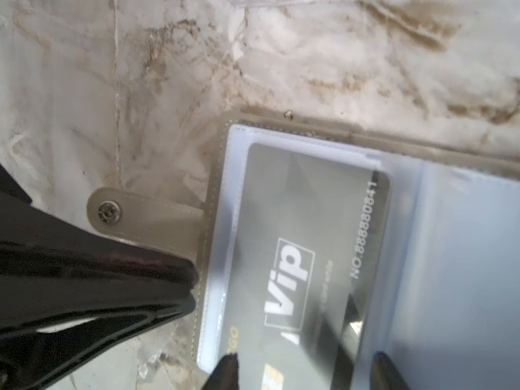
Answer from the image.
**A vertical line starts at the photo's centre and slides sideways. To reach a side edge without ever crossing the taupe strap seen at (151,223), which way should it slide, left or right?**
right

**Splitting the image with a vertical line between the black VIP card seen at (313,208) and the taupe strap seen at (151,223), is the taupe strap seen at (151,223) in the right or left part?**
left

